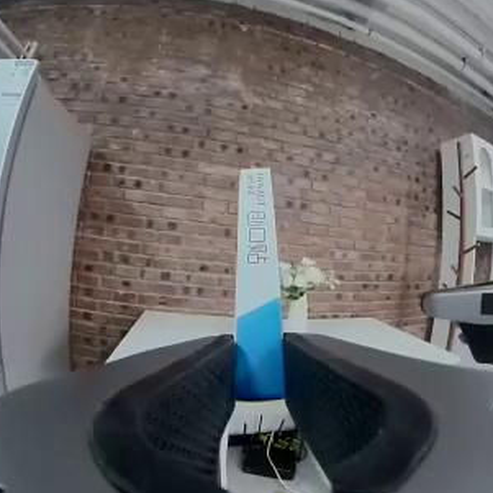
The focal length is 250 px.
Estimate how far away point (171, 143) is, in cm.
114.2
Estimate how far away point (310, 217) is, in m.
1.295
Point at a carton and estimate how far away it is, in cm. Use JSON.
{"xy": [257, 285], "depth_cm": 12.1}
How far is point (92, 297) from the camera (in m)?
0.985
